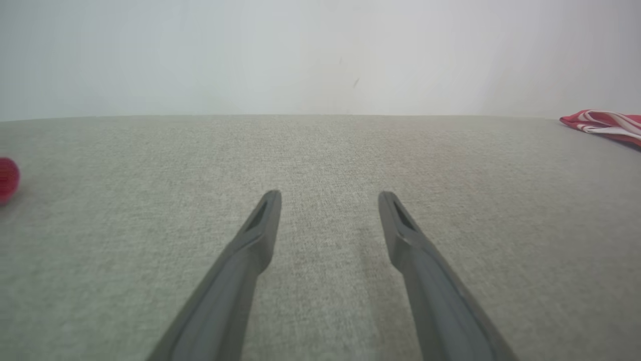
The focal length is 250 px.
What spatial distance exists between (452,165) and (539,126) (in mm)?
220

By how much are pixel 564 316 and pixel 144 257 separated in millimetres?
175

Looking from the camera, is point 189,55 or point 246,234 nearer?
point 246,234

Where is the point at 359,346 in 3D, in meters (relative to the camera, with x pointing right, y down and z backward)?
(0.013, 0.052, -0.079)

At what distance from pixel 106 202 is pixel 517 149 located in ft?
1.050

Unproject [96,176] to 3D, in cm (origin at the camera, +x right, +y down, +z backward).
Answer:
(-13.5, -0.8, -13.9)

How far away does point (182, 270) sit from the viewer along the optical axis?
0.310ft

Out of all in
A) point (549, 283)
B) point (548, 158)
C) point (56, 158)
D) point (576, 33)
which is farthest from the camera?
point (576, 33)

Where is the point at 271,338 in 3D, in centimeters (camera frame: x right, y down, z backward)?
(-1.6, 4.9, -7.9)

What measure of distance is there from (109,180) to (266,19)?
35.0 cm

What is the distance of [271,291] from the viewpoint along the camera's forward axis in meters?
0.091

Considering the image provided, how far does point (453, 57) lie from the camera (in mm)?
469

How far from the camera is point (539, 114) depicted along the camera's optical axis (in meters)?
0.600

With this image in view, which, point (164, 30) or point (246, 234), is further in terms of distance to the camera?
point (164, 30)

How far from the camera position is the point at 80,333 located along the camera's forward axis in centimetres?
7.4

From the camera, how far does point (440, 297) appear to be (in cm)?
6.1

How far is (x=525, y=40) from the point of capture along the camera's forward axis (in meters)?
0.480

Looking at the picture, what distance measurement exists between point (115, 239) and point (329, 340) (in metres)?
0.101

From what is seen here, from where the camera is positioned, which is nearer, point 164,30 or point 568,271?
point 568,271

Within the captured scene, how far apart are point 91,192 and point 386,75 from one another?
473 mm

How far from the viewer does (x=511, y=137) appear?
0.823 feet

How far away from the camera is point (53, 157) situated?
0.156 meters

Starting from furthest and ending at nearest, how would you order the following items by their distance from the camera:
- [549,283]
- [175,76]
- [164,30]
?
[175,76], [164,30], [549,283]
